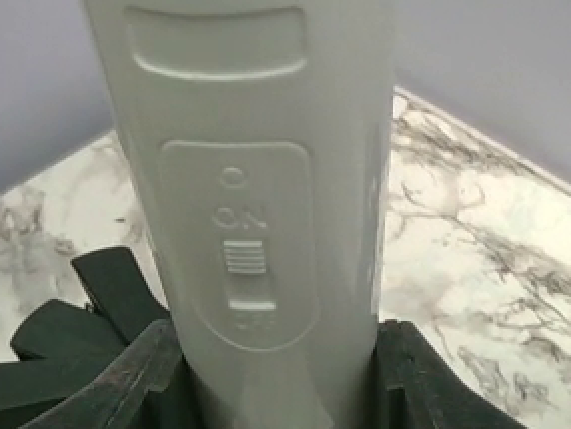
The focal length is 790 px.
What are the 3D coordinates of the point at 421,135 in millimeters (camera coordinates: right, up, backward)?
(120, 69, -693)

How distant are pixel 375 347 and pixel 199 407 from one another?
0.031 meters

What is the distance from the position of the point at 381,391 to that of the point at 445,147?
0.586 metres

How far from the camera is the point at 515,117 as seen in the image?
64.4 centimetres

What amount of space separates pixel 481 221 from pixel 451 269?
5.4 cm

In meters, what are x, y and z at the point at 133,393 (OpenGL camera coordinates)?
(-0.020, -0.024, -0.104)

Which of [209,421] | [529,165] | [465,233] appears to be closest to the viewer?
[209,421]

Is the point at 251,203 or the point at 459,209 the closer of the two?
the point at 251,203

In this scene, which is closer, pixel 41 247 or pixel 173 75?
pixel 173 75

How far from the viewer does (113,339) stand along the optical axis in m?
0.181

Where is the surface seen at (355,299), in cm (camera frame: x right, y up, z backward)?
(1.0, -1.2, -10.8)

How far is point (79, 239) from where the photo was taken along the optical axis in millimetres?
666

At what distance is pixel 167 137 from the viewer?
0.085 m

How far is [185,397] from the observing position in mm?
123

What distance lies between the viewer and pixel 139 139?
0.088 metres

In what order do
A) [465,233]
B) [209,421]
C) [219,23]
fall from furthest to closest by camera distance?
1. [465,233]
2. [209,421]
3. [219,23]

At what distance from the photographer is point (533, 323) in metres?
0.541

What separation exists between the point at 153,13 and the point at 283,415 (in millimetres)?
68

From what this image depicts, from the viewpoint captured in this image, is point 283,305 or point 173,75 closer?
point 173,75

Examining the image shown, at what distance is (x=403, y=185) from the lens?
0.653 m

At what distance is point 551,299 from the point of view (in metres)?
0.553

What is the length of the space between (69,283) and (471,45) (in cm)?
37.7

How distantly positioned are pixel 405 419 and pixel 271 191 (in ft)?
0.109
